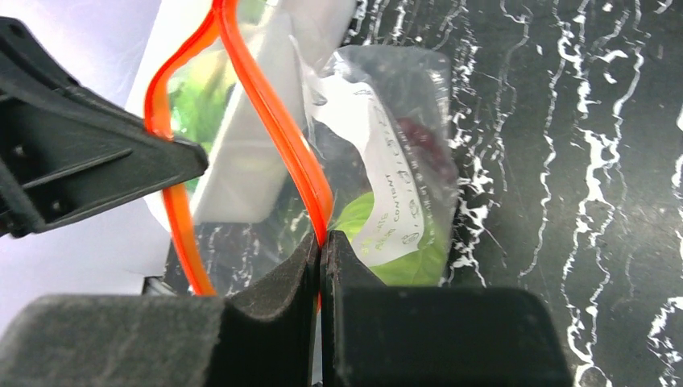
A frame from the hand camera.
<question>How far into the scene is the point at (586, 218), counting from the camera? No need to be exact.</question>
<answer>296 mm</answer>
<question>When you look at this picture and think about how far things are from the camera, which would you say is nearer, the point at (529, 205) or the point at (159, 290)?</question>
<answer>the point at (529, 205)</answer>
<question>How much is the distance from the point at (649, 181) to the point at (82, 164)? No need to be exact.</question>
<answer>387 mm</answer>
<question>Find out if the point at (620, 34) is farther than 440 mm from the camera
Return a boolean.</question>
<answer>false</answer>
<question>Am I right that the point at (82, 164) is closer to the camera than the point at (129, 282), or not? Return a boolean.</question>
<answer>true</answer>
